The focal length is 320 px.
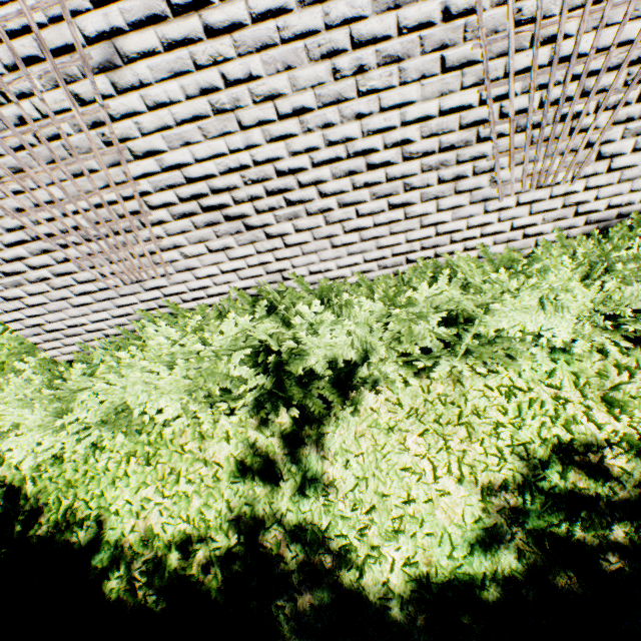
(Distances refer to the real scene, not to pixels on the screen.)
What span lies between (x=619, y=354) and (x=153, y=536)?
4539 mm

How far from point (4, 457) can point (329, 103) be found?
5.25 metres

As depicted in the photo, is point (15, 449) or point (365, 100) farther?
point (15, 449)

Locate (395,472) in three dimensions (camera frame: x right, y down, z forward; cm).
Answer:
(61, 125, 264)

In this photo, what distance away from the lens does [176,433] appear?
2768 mm

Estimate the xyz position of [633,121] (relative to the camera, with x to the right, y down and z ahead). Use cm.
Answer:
(215, -137, 221)

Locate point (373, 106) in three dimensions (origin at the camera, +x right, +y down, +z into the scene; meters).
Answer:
(0.34, -1.36, 2.04)

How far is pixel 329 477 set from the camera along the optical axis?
9.26 ft

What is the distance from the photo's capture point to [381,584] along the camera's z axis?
2.52 metres

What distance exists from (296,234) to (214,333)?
1.12m

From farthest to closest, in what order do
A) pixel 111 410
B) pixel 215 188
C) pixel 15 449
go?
pixel 15 449
pixel 111 410
pixel 215 188

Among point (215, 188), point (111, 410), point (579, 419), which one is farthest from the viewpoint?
point (111, 410)

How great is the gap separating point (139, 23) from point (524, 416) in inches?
148

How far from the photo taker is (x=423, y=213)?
2.61 metres

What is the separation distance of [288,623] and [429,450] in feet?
6.04

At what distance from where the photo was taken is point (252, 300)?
10.1ft

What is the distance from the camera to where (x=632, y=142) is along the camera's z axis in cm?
231

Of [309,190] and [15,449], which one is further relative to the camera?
[15,449]

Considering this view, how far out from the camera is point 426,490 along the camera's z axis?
269 centimetres

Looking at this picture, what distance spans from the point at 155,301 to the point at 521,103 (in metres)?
3.32

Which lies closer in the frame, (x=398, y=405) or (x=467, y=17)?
(x=467, y=17)

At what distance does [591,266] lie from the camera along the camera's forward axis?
2527 millimetres

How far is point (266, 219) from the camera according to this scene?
2.56 m
